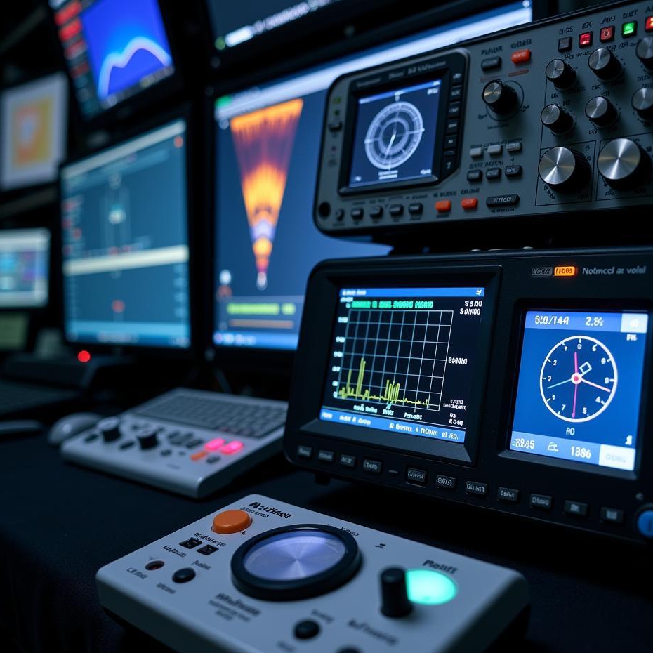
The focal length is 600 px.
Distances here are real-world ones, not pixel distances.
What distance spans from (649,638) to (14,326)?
2119mm

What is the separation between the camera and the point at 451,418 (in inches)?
20.1

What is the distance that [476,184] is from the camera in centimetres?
55

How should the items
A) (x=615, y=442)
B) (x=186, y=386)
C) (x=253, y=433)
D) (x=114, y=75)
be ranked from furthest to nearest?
(x=114, y=75)
(x=186, y=386)
(x=253, y=433)
(x=615, y=442)

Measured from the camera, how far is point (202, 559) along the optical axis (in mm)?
428

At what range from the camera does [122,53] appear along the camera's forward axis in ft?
4.94

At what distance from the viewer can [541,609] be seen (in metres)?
0.41

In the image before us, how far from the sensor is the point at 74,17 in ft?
5.34

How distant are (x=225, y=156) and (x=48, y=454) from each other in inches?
23.2

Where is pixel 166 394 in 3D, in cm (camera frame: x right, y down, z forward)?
(-29, 12, 108)

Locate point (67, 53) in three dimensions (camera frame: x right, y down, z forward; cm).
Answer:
(-74, -77, 172)

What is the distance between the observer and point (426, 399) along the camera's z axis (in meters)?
0.53

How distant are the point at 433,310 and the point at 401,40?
45 centimetres

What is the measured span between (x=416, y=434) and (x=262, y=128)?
668 millimetres

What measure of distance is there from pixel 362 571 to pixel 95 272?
4.10ft

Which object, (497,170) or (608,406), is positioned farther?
(497,170)

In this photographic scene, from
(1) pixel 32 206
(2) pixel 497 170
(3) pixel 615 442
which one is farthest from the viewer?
(1) pixel 32 206

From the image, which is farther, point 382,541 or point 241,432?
point 241,432

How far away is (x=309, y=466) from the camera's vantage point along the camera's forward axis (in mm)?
577

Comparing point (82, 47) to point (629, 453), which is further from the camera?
point (82, 47)

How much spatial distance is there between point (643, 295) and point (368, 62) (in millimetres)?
573

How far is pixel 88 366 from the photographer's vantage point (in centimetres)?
128

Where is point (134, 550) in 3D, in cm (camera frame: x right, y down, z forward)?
(-18, 21, 55)
